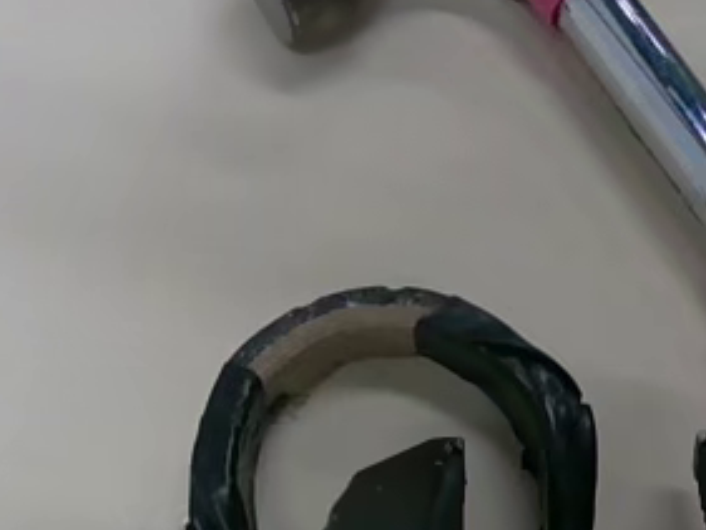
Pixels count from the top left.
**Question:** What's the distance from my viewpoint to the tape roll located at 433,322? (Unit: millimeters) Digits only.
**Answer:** 107

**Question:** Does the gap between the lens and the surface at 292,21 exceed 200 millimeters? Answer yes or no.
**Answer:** no

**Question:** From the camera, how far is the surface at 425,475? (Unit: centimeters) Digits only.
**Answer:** 8.4

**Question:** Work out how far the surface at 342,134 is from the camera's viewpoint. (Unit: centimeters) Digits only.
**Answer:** 12.4

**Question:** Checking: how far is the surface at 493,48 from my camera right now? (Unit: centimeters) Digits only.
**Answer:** 12.7

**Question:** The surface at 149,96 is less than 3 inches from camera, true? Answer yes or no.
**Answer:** no

